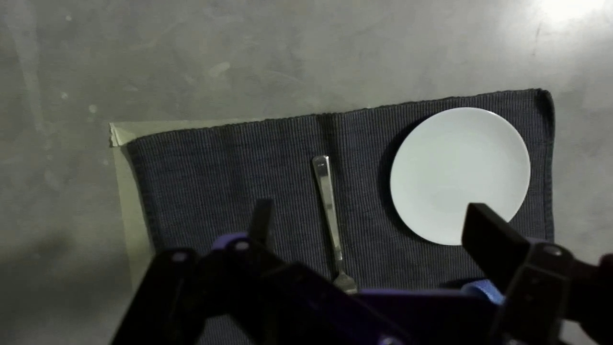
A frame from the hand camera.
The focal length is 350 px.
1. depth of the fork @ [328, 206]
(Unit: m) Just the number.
0.357
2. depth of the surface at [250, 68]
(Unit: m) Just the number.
0.339
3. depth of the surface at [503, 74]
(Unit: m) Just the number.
0.348
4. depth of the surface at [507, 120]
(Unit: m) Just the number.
0.355
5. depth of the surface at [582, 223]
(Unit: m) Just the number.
0.381
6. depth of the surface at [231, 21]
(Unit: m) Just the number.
0.330
